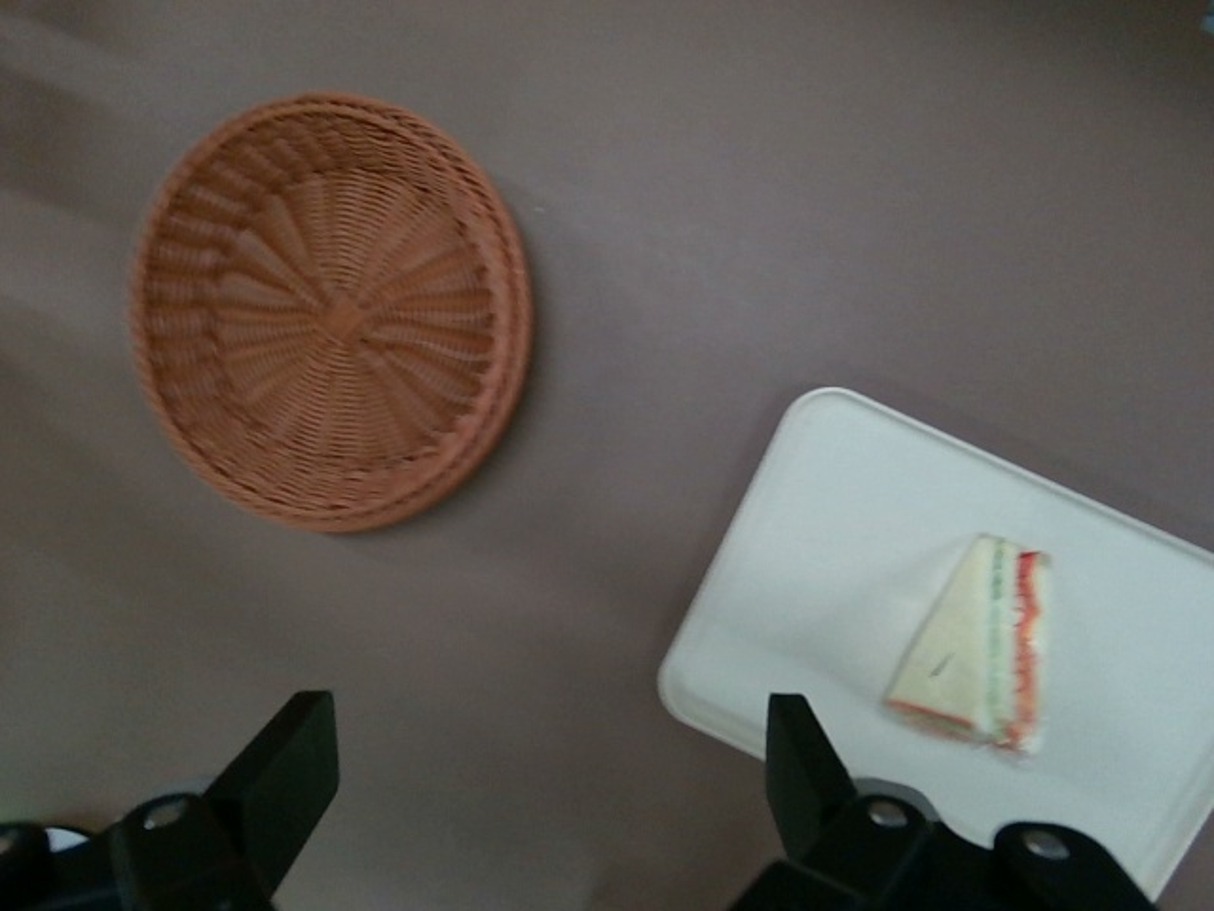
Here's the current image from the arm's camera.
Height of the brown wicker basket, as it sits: 59 millimetres
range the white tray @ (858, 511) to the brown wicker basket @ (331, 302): 410 millimetres
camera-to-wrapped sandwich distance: 514 millimetres
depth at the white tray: 515 millimetres
